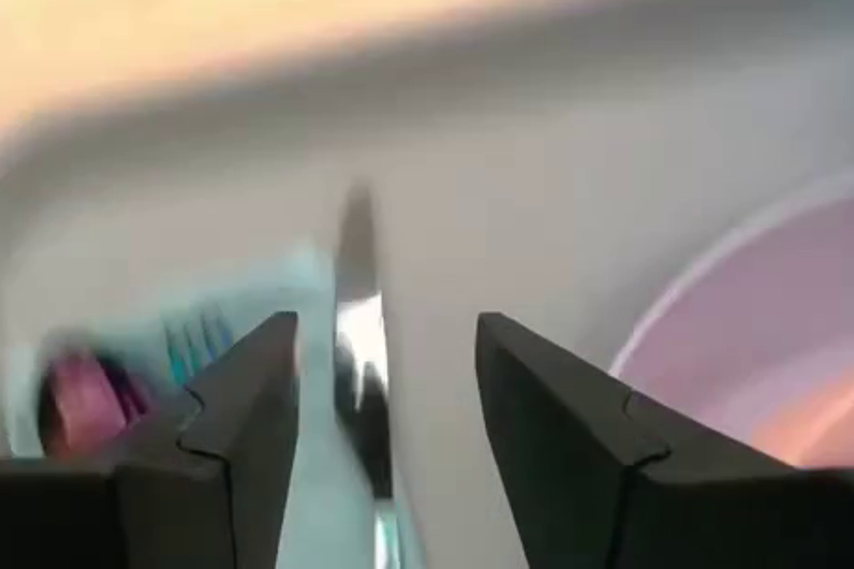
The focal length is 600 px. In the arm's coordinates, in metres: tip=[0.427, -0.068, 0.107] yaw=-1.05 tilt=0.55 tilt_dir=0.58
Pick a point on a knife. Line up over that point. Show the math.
Knife: pixel (360, 340)
Where the gripper would land: (383, 353)
Gap right in the picture ≈ -0.008 m
Gap up in the picture ≈ 0.004 m
Picture right, in the arm's axes = (cos(yaw), sin(yaw)) = (cos(-1.05), sin(-1.05)) = (0.498, -0.867)
Picture up, in the arm's axes = (-sin(yaw), cos(yaw)) = (0.867, 0.498)
Move = gap right · picture right + gap up · picture up = -0.008 · (0.498, -0.867) + 0.004 · (0.867, 0.498) = (-0.001, 0.009) m
Goal = tip + move = (0.427, -0.068) + (-0.001, 0.009) = (0.426, -0.059) m
Distance to move = √((-0.001)² + 0.009²) = 0.009 m
Lined up before the move (within 0.02 m)? 0.009 < 0.02, so yes
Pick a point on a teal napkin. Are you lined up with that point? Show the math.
Teal napkin: pixel (326, 538)
Where the gripper would land: (383, 353)
Gap right in the picture ≈ -0.020 m
Gap up in the picture ≈ -0.062 m
Picture right, in the arm's axes = (cos(yaw), sin(yaw)) = (cos(-1.05), sin(-1.05)) = (0.498, -0.867)
Picture up, in the arm's axes = (-sin(yaw), cos(yaw)) = (0.867, 0.498)
Move = gap right · picture right + gap up · picture up = -0.020 · (0.498, -0.867) + (-0.062) · (0.867, 0.498) = (-0.064, -0.014) m
Goal = tip + move = (0.427, -0.068) + (-0.064, -0.014) = (0.363, -0.082) m
Distance to move = √((-0.064)² + (-0.014)²) = 0.066 m
Lined up (within 0.02 m)? 0.066 ≥ 0.02, so no
